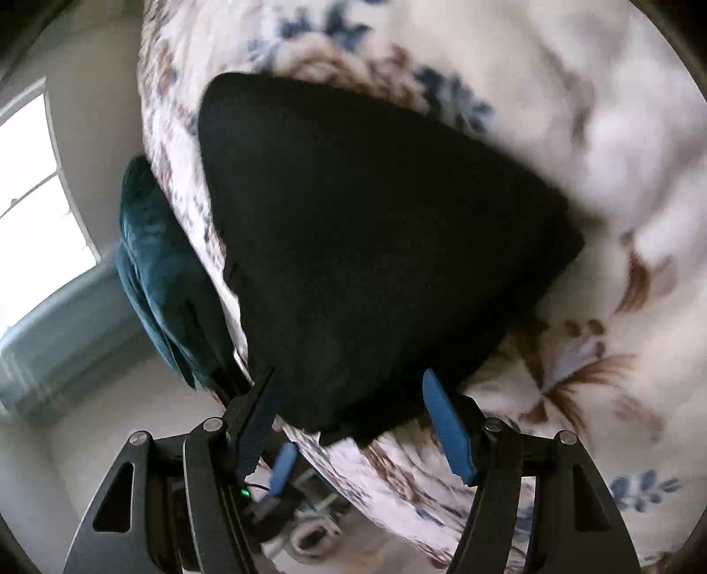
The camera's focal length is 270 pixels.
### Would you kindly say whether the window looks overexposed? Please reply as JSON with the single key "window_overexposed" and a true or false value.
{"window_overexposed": true}

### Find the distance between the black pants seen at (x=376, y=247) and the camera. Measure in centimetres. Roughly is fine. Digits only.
15

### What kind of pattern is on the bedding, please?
A floral and leaf pattern

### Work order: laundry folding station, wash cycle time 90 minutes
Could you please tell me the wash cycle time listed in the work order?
90 minutes

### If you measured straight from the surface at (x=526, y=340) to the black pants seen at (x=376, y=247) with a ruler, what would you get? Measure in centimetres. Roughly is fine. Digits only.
10

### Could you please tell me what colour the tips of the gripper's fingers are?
Blue

